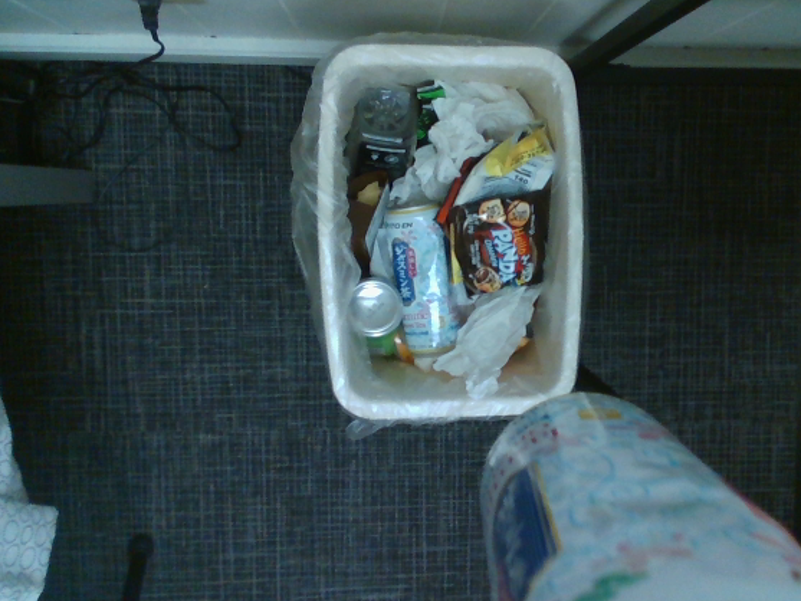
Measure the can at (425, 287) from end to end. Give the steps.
True span ≈ 11.8 cm
Edge pixels: (408, 209), (439, 350)
Span in the image = sqrt((439 - 408)^2 + (350 - 209)^2) = 144 px
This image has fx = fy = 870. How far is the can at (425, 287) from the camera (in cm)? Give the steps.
Distance = focal length * true span / span in the image = 870 * 11.8 / 144 = 71.3 cm
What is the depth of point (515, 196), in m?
0.681
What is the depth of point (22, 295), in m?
0.821
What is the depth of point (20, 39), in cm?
76.2
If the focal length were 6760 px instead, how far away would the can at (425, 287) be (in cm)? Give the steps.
Distance = focal length * true span / span in the image = 6760 * 11.8 / 144 = 553.9 cm
